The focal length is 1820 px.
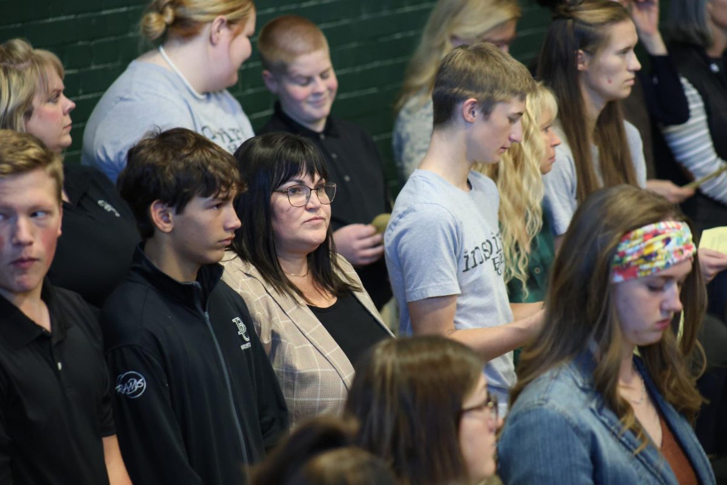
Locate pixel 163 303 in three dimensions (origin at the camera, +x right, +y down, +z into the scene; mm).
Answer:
(-505, 154, 4615)

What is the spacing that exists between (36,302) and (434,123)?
1830 mm

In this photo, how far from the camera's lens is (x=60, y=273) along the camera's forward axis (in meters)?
5.32

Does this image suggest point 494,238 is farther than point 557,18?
No

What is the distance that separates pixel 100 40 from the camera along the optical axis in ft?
25.4

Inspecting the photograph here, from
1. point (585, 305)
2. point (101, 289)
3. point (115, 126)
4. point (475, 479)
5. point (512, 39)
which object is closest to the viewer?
point (475, 479)

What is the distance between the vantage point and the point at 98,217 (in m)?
5.66

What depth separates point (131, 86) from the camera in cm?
662

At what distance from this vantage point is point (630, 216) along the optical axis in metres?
4.04

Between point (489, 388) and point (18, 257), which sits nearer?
point (18, 257)

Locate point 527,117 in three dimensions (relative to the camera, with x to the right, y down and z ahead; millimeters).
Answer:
(583, -445, 6492)

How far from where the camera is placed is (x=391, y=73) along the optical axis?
31.4ft

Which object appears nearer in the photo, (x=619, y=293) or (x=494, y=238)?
(x=619, y=293)

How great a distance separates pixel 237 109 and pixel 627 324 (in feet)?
11.7

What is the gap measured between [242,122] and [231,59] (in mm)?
376

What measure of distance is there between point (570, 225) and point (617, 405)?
44cm

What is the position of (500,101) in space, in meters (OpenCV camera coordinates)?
(0.41, -0.42, 5.50)

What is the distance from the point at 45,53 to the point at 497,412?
2591 millimetres

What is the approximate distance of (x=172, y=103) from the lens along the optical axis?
6611 millimetres

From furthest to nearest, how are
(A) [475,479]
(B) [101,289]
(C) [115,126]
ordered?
1. (C) [115,126]
2. (B) [101,289]
3. (A) [475,479]

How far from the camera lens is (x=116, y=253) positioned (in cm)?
557

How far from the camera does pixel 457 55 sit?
18.4 feet

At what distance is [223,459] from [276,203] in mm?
985
